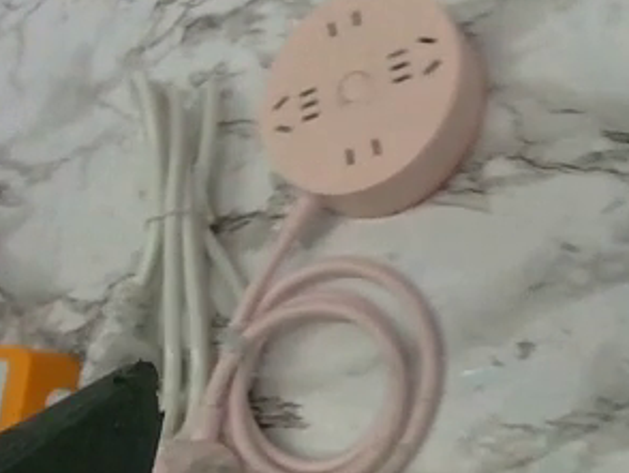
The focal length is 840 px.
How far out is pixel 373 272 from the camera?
36.4 centimetres

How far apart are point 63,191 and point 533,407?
1.000 ft

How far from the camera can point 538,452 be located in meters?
0.305

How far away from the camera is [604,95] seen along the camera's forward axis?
0.334 meters

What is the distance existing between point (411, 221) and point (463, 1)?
10.8 cm

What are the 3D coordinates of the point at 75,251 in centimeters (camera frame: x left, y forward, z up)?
(12.7, 47.7, -0.9)

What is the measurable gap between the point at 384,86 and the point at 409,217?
2.24 inches

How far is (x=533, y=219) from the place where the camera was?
33.5cm

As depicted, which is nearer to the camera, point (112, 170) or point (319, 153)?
point (319, 153)

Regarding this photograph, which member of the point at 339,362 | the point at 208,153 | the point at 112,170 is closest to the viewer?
the point at 339,362

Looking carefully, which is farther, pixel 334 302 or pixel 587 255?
pixel 334 302

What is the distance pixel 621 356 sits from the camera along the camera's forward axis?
0.298m

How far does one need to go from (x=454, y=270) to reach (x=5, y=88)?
342 mm

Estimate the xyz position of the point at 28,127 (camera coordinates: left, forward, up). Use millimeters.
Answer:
(169, 533, 65)

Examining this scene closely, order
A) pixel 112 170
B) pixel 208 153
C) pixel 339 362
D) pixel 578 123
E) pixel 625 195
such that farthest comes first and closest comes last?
pixel 112 170
pixel 208 153
pixel 339 362
pixel 578 123
pixel 625 195

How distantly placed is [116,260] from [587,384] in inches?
10.25

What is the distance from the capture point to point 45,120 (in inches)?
20.72

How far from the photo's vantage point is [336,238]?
1.264ft

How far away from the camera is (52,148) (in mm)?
515

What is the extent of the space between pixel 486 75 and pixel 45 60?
0.298 metres

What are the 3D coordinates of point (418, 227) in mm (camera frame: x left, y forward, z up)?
(-46, 364, 4)

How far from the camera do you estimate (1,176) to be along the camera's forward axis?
0.533 m

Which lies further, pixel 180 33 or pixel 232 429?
pixel 180 33
